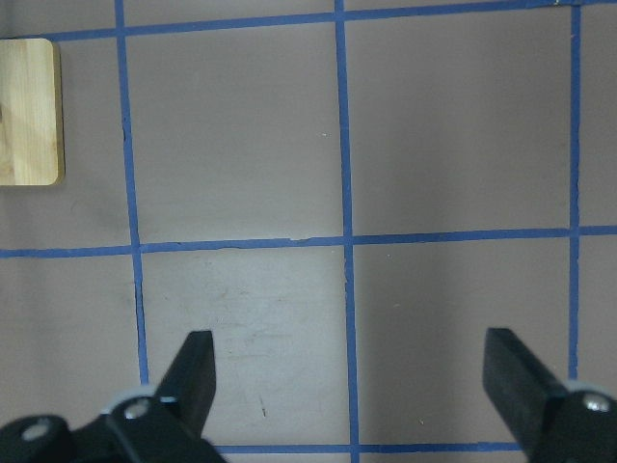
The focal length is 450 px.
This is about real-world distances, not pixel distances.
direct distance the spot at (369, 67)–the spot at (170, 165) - 24 cm
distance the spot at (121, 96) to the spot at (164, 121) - 5 cm
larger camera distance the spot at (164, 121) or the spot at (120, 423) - the spot at (164, 121)
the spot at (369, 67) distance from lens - 48 cm
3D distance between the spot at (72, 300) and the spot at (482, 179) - 48 cm
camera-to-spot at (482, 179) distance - 48 cm
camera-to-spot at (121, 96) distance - 50 cm
